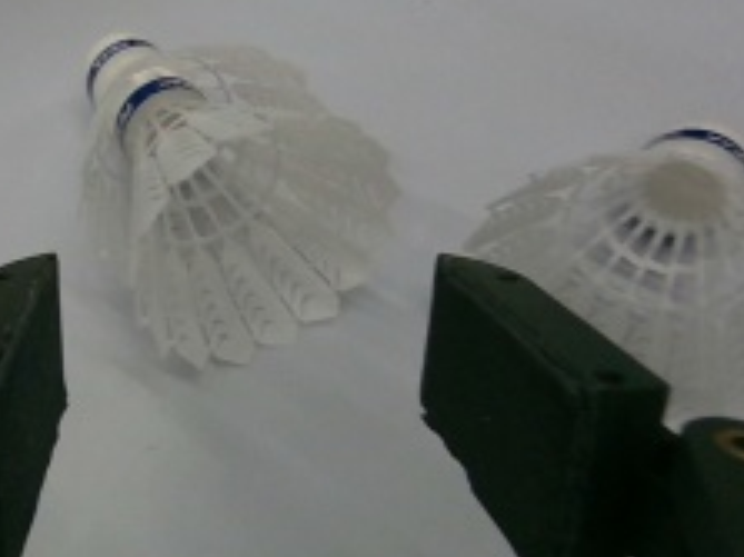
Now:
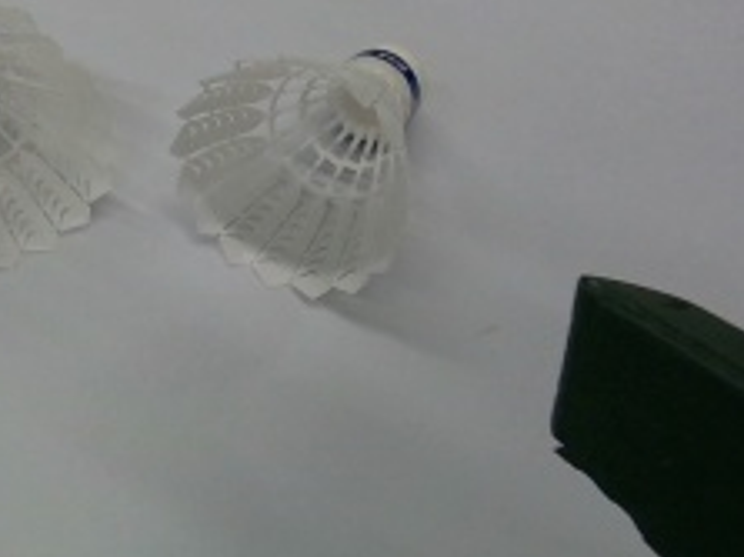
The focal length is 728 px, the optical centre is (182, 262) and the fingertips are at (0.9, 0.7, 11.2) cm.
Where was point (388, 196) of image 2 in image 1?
[727, 316]
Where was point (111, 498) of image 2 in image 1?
out of view
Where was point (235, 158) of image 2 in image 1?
[523, 252]
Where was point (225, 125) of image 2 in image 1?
[522, 214]
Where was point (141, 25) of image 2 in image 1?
[376, 78]
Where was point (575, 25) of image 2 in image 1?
out of view
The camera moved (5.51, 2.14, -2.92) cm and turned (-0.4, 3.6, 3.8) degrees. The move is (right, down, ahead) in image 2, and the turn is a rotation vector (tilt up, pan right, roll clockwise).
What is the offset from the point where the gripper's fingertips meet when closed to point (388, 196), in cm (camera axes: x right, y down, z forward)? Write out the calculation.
Match in image 1: (727, 316)
Lens distortion: small
Corrected for the turn = (727, 316) rotated by (0.4, -3.6, -3.8) degrees = (661, 275)
Disparity in x = 661 - 388 = 273 px
Pixels from centre = 661 - 182 = 479 px
Depth = (focal length · move right - pixels from centre · move ahead) / disparity = (728 · 5.51 - 479 · (-2.92)) / 273 = (4011.28 - (-1398.68)) / 273 = 5409.96 / 273 = 19.8 cm
Right of the camera = (x - centre x) · depth / focal length = (388 - 182) · 19.8 / 728 = 5.6 cm
Down from the camera = (y - centre y) · depth / focal length = (196 - 262) · 19.8 / 728 = -1.8 cm
From the fingertips = (right, down, depth) - fingertips = (5.6, -1.8, 19.8) - (0.9, 0.7, 11.2) = (4.7, -2.5, 8.6) cm
Would the fingertips close on that exact spot? no
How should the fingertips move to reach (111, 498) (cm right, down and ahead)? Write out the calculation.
Match in image 1: out of view, so can't triangulate
Depth by eye ≈ 16.6 cm
Right of the camera = (x - centre x) · depth / focal length = (111 - 182) · 16.6 / 728 = -1.6 cm
Down from the camera = (y - centre y) · depth / focal length = (498 - 262) · 16.6 / 728 = 5.4 cm
From the fingertips = (right, down, depth) - fingertips = (-1.6, 5.4, 16.6) - (0.9, 0.7, 11.2) = (-2.5, 4.7, 5.4) cm
Would the fingertips close on that exact spot? no
